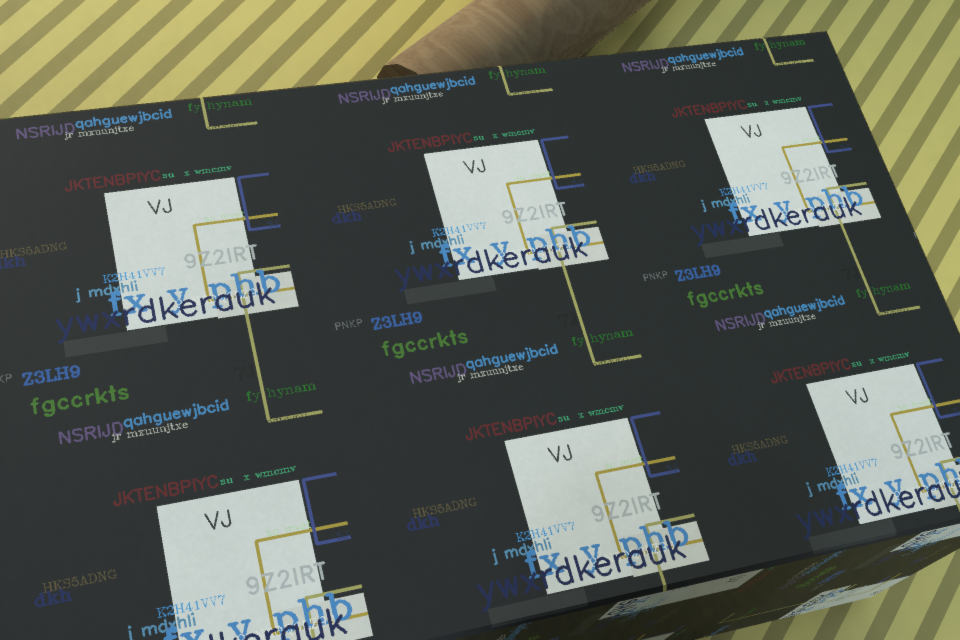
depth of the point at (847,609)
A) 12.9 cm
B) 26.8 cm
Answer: B
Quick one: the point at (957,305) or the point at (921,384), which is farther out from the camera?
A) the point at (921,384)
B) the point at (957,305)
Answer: B
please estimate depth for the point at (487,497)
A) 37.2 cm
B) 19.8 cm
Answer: B
